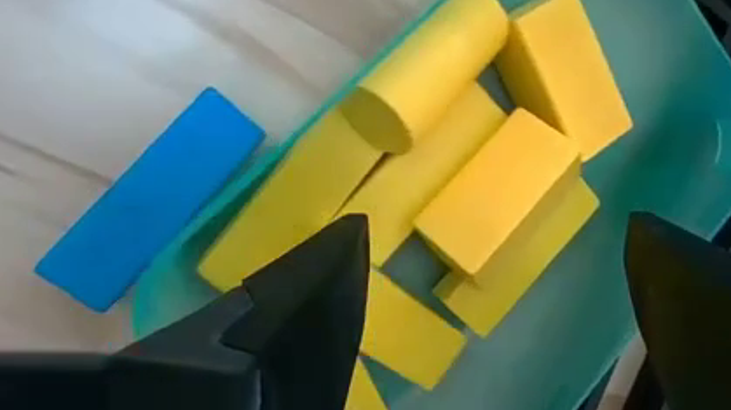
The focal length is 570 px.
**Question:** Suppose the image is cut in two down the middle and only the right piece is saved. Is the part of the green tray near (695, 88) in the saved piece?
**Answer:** yes

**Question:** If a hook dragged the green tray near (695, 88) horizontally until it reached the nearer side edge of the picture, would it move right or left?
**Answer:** right

